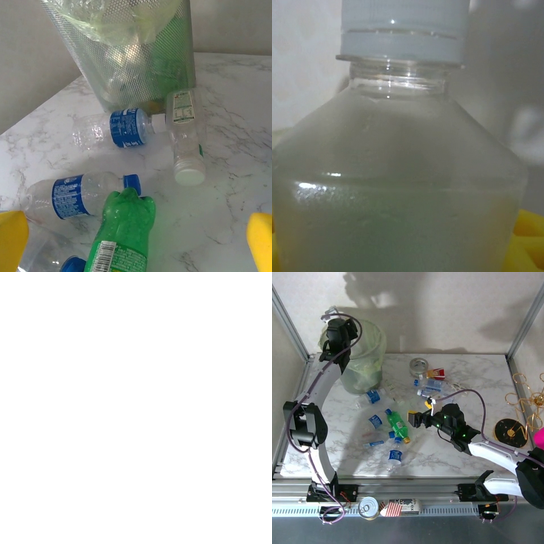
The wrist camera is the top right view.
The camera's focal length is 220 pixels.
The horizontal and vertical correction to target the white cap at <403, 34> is 0cm to the right and 7cm up.
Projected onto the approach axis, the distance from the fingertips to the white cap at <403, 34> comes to 1cm.
